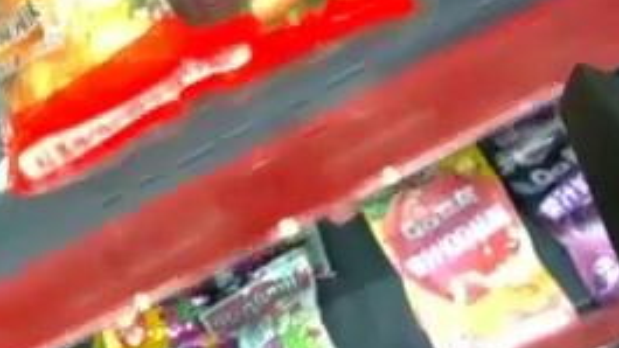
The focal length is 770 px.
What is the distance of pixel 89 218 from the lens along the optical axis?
0.967 feet

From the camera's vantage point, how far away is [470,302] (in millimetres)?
655

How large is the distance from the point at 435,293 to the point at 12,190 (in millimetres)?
428

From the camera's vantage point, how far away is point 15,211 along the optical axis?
305 mm

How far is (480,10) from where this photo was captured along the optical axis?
11.59 inches

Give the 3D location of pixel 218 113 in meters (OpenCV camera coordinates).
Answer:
(-0.036, -0.024, 0.301)

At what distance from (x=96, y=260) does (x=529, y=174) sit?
0.484 metres

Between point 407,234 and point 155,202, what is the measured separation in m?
0.404

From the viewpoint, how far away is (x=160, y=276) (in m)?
0.306

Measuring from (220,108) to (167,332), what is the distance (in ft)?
1.467

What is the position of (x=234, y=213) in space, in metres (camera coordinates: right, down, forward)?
(-0.030, 0.016, 0.300)

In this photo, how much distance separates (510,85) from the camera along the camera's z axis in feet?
0.991

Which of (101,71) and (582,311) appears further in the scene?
(582,311)

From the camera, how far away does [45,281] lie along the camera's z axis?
29.5cm

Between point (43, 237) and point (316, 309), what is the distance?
0.393m

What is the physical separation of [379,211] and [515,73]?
15.20 inches

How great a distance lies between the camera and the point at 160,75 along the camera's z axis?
0.963ft

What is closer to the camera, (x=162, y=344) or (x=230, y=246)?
(x=230, y=246)

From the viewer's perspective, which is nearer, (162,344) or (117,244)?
(117,244)

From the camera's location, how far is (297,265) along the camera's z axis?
68.3 cm

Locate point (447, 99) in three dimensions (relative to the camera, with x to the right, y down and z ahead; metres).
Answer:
(0.051, -0.028, 0.299)
